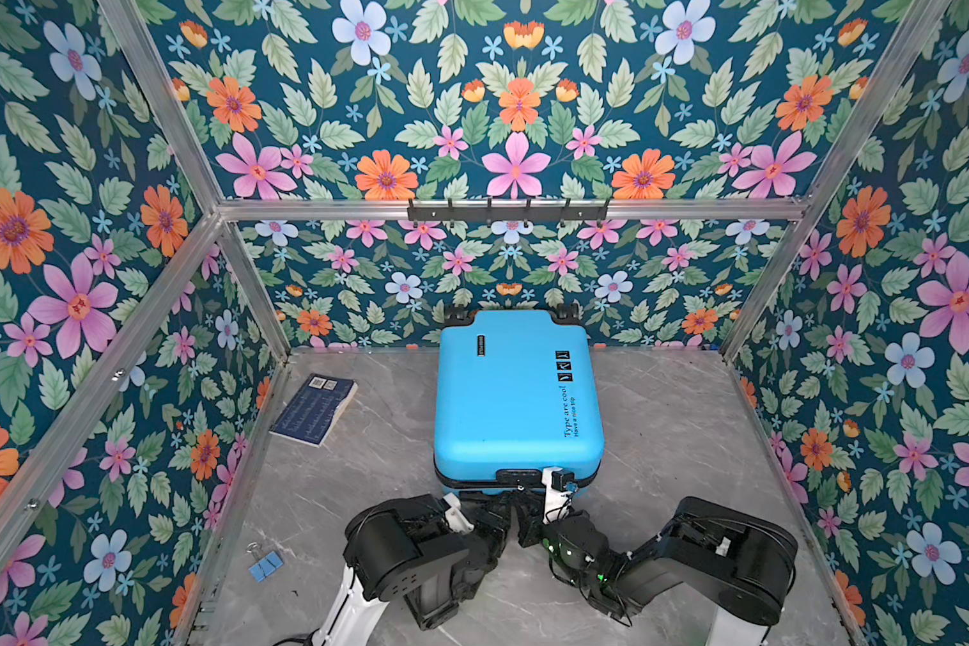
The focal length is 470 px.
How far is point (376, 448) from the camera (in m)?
1.038
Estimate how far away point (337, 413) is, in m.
1.084
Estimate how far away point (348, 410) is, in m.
1.105
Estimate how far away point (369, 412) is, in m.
1.104
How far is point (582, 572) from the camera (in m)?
0.713
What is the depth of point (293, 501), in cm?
96.3
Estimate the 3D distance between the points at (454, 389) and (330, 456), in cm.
35.3
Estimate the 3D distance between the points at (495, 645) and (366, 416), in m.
0.566
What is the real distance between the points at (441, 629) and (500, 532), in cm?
19.8
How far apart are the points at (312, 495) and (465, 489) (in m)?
0.332
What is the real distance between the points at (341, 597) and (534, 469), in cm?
37.8
